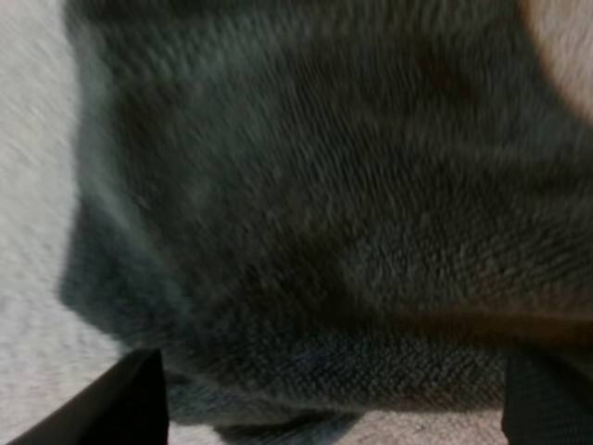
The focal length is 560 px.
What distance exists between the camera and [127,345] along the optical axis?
0.540 ft

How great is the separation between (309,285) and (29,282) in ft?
0.33

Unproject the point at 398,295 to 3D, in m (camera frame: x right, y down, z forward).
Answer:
(0.023, 0.015, 0.136)

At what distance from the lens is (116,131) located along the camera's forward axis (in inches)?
5.82

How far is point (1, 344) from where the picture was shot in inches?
7.17

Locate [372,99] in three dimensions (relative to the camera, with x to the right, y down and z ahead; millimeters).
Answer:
(17, -33, 141)

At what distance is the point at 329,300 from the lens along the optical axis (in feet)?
0.45

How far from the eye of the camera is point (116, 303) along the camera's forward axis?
0.542 ft

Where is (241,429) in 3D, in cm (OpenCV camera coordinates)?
(-1.5, 5.0, 14.3)

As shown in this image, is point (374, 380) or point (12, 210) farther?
point (12, 210)

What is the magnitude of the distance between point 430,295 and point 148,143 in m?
0.08

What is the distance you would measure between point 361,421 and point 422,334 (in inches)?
1.35

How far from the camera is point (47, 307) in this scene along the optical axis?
18.3 centimetres

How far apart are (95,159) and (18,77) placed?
0.06m

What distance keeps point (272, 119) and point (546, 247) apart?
0.07 metres

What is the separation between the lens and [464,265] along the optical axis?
0.14 metres

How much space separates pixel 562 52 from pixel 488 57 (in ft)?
0.15

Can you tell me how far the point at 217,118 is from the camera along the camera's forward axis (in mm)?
145

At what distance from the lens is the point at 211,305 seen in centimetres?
14.3
